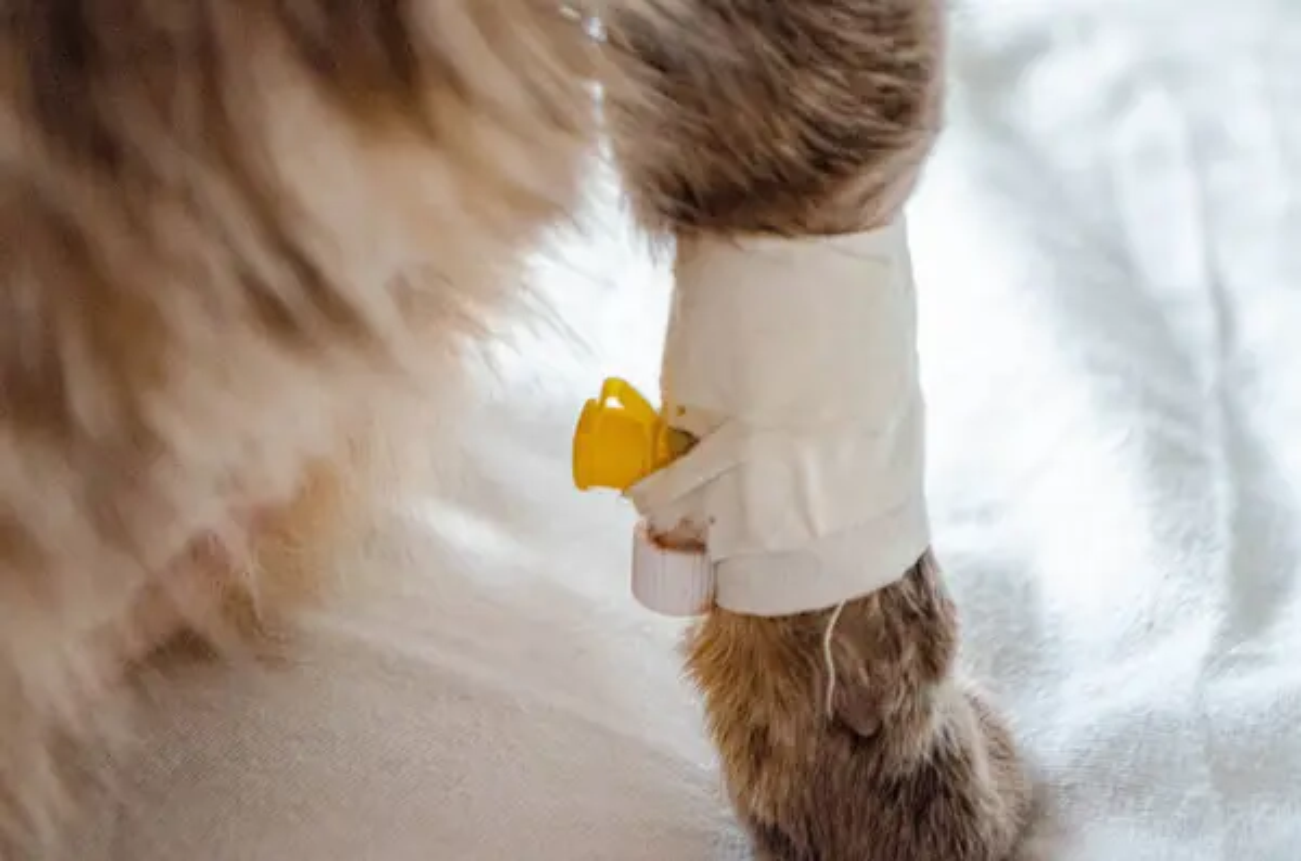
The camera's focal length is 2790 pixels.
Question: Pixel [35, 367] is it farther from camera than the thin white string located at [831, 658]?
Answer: No

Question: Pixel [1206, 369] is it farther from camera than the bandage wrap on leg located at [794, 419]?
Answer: Yes

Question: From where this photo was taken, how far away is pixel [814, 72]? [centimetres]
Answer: Around 35.1 centimetres

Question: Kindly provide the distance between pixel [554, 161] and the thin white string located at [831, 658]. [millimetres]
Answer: Around 81 millimetres

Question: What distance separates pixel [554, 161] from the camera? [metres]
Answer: Around 0.340 metres

